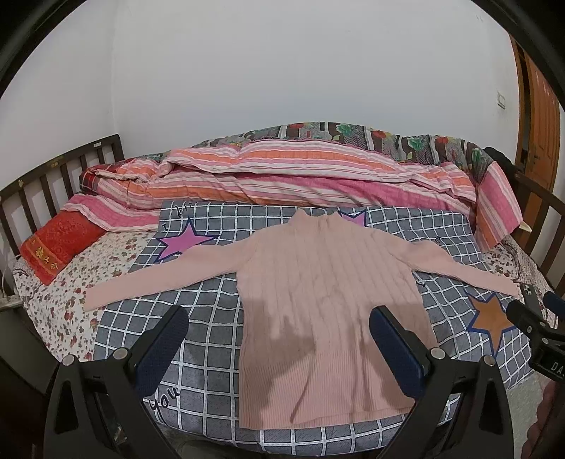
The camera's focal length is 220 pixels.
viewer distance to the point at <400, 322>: 311 mm
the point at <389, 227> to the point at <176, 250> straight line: 578 mm
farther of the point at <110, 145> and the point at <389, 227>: the point at <110, 145>
